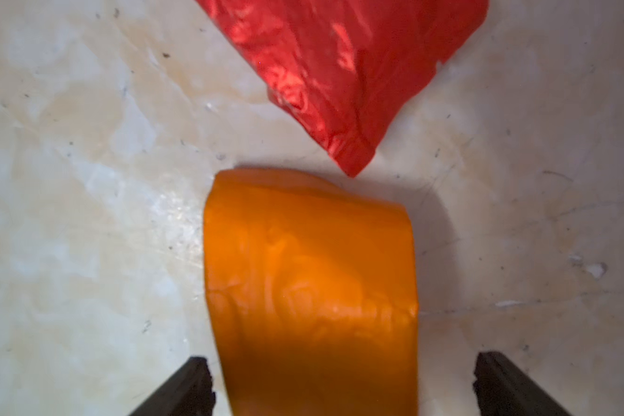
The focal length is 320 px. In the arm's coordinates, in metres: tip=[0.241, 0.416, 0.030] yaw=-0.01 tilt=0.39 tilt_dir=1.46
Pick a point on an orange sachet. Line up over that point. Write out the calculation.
Orange sachet: at (308, 294)
Going straight down, the gripper lands at: (342, 381)
Error right in the image ≈ -0.010 m
Error up in the image ≈ 0.029 m
Image right, in the arm's axes = (cos(yaw), sin(yaw)) = (cos(-0.01), sin(-0.01)) = (1.000, -0.010)
Image up, in the arm's axes = (-sin(yaw), cos(yaw)) = (0.010, 1.000)
Move = error right × image right + error up × image up = -0.010 × (1.000, -0.010) + 0.029 × (0.010, 1.000) = (-0.010, 0.029) m
Goal = tip + move = (0.241, 0.416) + (-0.010, 0.029) = (0.231, 0.445) m
Distance to move = √((-0.010)² + 0.029²) = 0.031 m
Lined up before the move (within 0.02 m)? 0.031 ≥ 0.02, so no
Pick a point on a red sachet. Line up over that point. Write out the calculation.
Red sachet: at (328, 21)
Going straight down, the gripper lands at: (342, 381)
Error right in the image ≈ -0.005 m
Error up in the image ≈ 0.090 m
Image right, in the arm's axes = (cos(yaw), sin(yaw)) = (cos(-0.01), sin(-0.01)) = (1.000, -0.010)
Image up, in the arm's axes = (-sin(yaw), cos(yaw)) = (0.010, 1.000)
Move = error right × image right + error up × image up = -0.005 × (1.000, -0.010) + 0.090 × (0.010, 1.000) = (-0.004, 0.090) m
Goal = tip + move = (0.241, 0.416) + (-0.004, 0.090) = (0.237, 0.506) m
Distance to move = √((-0.004)² + 0.090²) = 0.090 m
Lined up before the move (within 0.02 m)? 0.090 ≥ 0.02, so no
